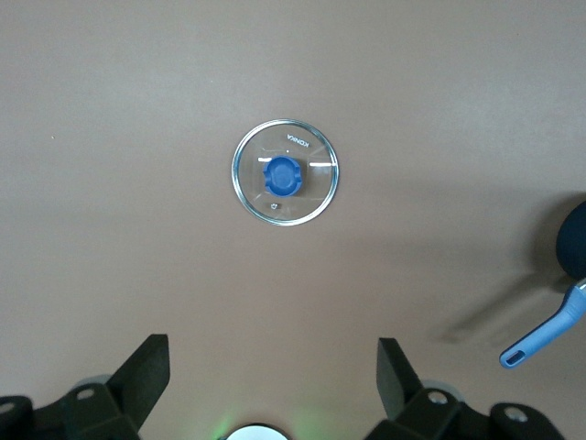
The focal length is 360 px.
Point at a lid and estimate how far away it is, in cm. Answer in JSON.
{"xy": [286, 171], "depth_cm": 52.3}
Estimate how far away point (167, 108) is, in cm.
56.7
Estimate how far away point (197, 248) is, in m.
0.621
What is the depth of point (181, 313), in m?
0.652
